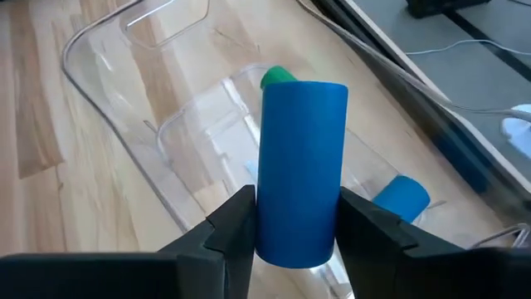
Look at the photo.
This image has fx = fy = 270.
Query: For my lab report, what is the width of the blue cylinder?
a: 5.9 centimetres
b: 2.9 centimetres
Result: b
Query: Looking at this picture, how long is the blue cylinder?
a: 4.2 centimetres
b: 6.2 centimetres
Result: b
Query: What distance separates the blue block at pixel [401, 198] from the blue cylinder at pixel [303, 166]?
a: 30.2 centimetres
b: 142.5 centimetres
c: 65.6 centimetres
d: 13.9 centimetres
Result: d
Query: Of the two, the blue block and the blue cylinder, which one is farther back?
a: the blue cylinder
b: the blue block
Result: b
